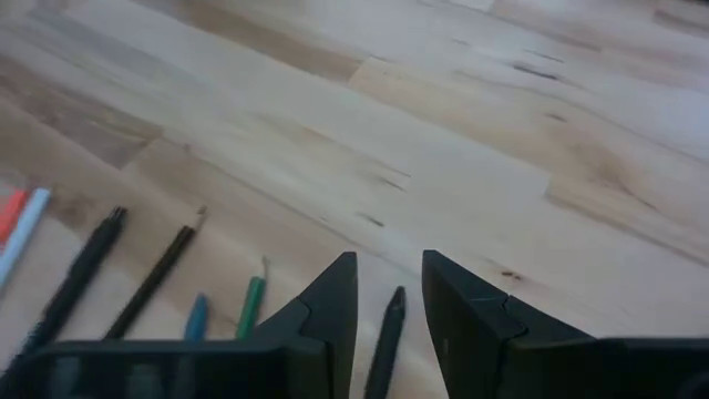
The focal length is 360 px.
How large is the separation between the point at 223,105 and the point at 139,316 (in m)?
0.146

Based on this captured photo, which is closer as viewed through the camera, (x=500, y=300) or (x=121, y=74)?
(x=500, y=300)

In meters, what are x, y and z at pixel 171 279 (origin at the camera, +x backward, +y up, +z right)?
(-0.190, -0.042, -0.098)

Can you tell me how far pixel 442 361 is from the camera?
0.088m

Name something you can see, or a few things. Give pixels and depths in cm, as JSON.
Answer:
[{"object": "black pen", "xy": [383, 339], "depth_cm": 16.7}]

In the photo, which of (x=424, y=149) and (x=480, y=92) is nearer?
(x=424, y=149)

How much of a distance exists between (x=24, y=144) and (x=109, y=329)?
0.159 meters

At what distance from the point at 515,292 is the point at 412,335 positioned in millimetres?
57

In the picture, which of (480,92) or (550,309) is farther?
(480,92)

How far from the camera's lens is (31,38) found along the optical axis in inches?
11.86

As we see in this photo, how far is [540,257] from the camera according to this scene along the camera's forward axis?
190mm

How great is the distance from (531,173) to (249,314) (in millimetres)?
179

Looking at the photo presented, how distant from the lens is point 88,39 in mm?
299

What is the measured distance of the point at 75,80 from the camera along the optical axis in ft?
0.896

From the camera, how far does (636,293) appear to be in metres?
0.179

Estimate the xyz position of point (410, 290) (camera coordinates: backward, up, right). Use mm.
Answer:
(-183, -46, 28)

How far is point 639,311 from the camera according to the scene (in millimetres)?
174

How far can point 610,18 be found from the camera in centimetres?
28.9
